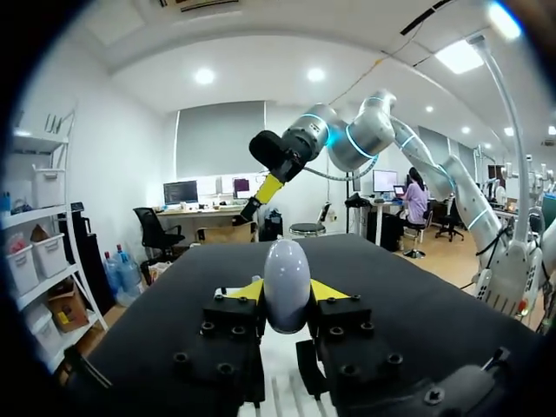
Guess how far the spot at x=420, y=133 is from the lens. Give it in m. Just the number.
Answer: 3.11
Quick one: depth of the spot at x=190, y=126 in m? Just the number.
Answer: 2.56
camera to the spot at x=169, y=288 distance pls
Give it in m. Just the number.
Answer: 0.33
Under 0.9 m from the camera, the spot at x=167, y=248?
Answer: No
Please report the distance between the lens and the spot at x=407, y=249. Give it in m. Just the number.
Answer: 2.19
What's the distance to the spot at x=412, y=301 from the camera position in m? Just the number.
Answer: 0.25
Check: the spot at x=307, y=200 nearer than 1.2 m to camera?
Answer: No
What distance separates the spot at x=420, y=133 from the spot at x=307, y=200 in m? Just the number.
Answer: 3.18
